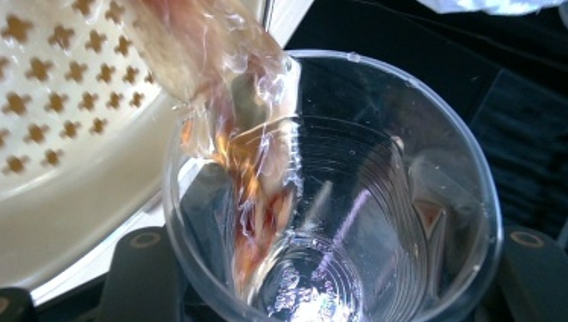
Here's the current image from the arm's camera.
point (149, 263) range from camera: 0.06 m
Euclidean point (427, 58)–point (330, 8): 0.49 m
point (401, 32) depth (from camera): 1.36 m
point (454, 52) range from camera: 1.23 m
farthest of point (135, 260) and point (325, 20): point (325, 20)
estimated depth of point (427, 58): 1.33 m
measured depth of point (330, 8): 1.50 m
